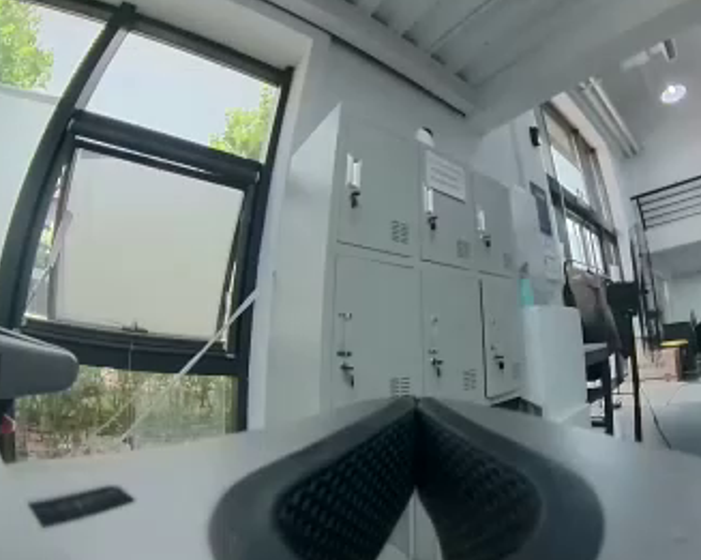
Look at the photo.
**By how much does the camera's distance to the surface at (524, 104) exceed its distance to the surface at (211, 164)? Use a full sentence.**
Along the viewing axis, the surface at (524, 104) lies beyond the surface at (211, 164) by 1.1 ft.

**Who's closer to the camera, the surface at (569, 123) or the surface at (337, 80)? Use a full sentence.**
Measured from the camera, the closer of the surface at (569, 123) and the surface at (337, 80) is the surface at (337, 80).

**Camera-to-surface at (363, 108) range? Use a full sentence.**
The distance between the lens and the surface at (363, 108) is 5.1 ft.

